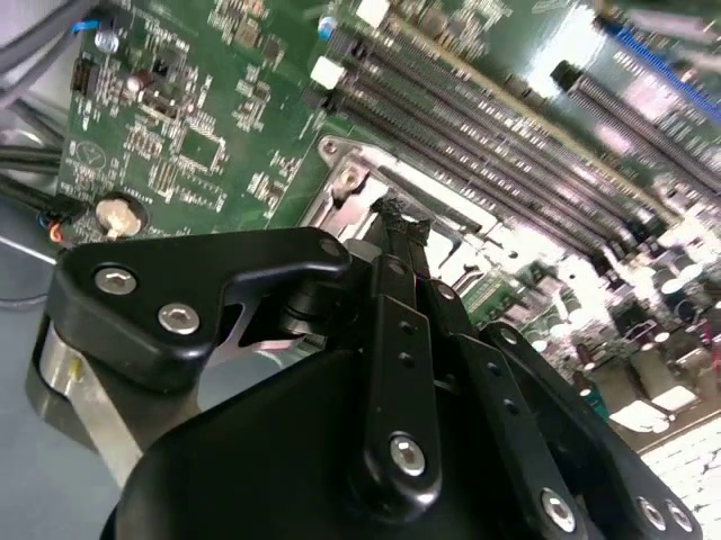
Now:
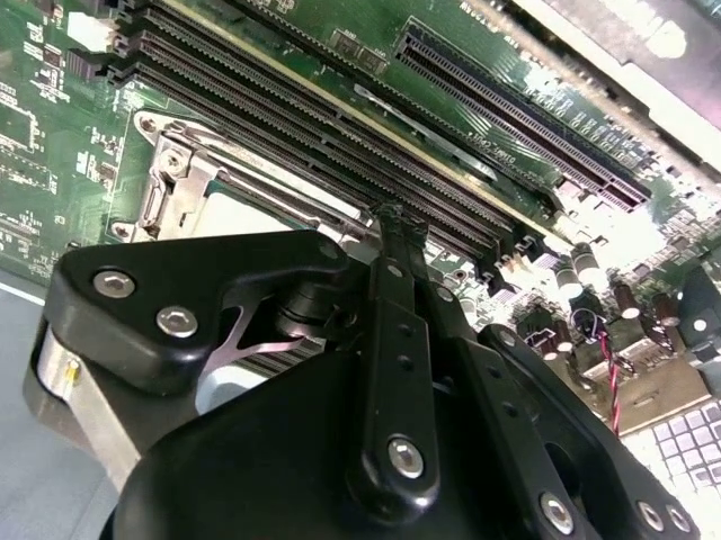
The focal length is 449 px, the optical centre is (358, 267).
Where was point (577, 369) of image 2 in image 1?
[666, 358]
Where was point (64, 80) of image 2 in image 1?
[264, 111]
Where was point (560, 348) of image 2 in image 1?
[657, 338]
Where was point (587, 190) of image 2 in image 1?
[693, 200]
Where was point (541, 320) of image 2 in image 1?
[639, 314]
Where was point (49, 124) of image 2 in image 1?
[235, 149]
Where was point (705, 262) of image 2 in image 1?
out of view
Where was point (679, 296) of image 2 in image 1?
out of view
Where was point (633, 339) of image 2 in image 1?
out of view
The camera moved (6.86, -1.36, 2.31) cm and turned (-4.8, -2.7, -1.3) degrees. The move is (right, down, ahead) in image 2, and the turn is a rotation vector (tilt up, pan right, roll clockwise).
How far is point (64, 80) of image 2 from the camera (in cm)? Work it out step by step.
In image 1: (264, 111)
Lens distortion: small
Corrected for the turn = (264, 111) rotated by (4.8, 2.7, 1.3) degrees = (287, 67)
Parallax in x = 287 - 64 = 223 px
Pixels from centre = 287 - 358 = -71 px
Depth = (focal length * move right - pixels from centre * move ahead) / parallax = (449 * 6.86 - (-71) * 2.31) / 223 = (3080.14 - (-164.01)) / 223 = 3244.15 / 223 = 14.5 cm
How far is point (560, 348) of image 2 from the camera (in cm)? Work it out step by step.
In image 1: (657, 338)
Lens distortion: small
Corrected for the turn = (657, 338) rotated by (4.8, 2.7, 1.3) degrees = (684, 309)
Parallax in x = 684 - 560 = 124 px
Pixels from centre = 684 - 358 = 326 px
Depth = (focal length * move right - pixels from centre * move ahead) / parallax = (449 * 6.86 - 326 * 2.31) / 124 = (3080.14 - 753.06) / 124 = 2327.08 / 124 = 18.8 cm
